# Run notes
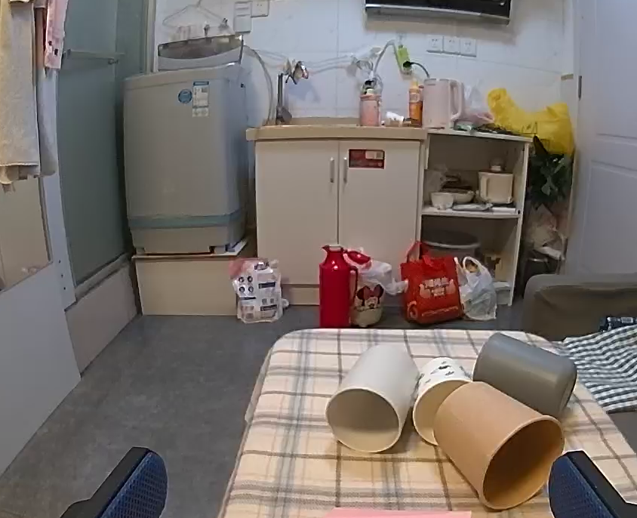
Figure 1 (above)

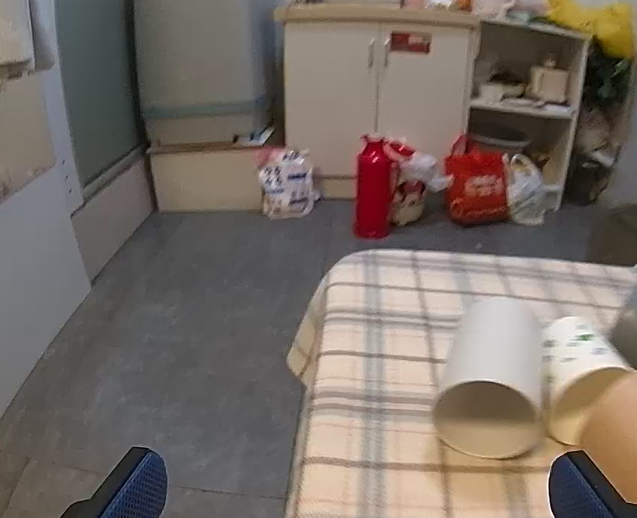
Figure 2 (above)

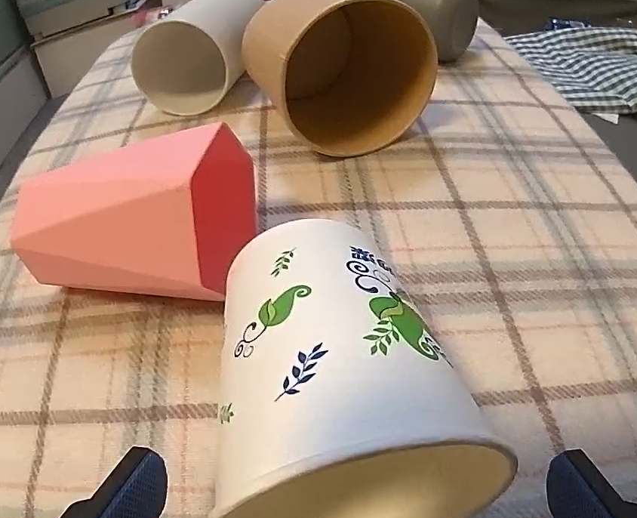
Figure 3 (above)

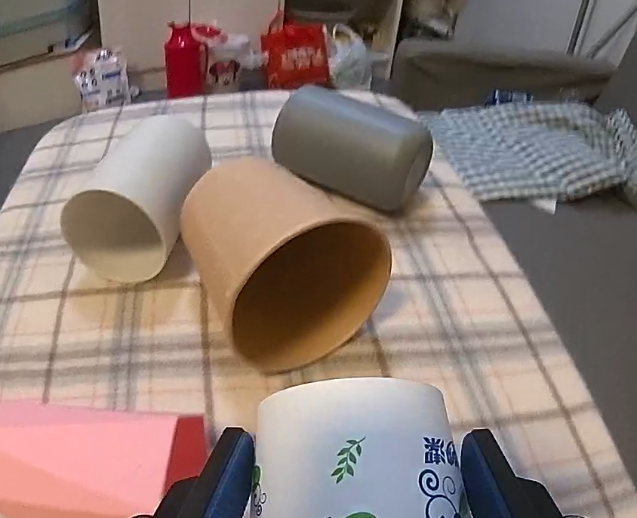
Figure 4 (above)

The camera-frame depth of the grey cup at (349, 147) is 0.3 m.
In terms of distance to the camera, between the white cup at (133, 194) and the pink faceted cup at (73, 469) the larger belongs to the white cup.
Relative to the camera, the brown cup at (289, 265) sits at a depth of 0.3 m.
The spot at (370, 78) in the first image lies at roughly 2.2 m from the camera.
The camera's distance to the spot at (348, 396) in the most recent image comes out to 0.1 m.
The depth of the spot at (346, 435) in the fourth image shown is 0.1 m.
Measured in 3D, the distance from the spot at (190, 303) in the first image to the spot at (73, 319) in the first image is 0.6 m.
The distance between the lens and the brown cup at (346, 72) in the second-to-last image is 0.3 m.
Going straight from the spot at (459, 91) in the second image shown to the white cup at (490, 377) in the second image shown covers 1.6 m.
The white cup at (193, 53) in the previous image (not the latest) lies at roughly 0.3 m from the camera.
